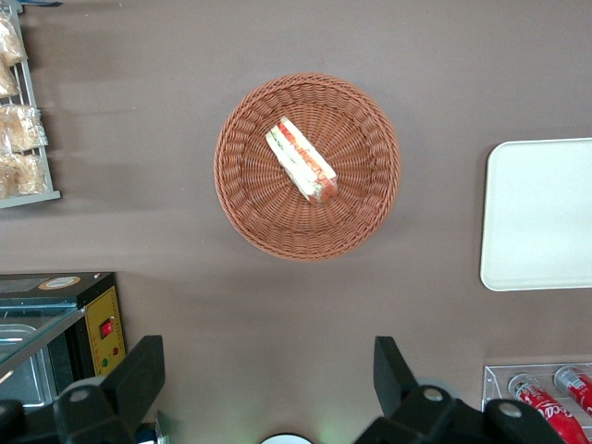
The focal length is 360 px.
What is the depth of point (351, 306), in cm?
66.7
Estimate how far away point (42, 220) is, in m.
0.643
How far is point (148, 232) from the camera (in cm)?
64.4
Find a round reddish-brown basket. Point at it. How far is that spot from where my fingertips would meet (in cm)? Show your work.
Where the fingertips would meet: pixel (271, 341), depth ≈ 16.3 cm
Round reddish-brown basket: pixel (338, 117), depth ≈ 58.6 cm
Ahead = object depth - fingertip depth = 58.6 - 16.3 = 42.3 cm
Right of the fingertips ≈ 7.7 cm
Down from the fingertips ≈ -23.1 cm
Distance = √(ahead² + right² + down²) = √(42.3² + 7.7² + (-23.1)²) = 48.8 cm
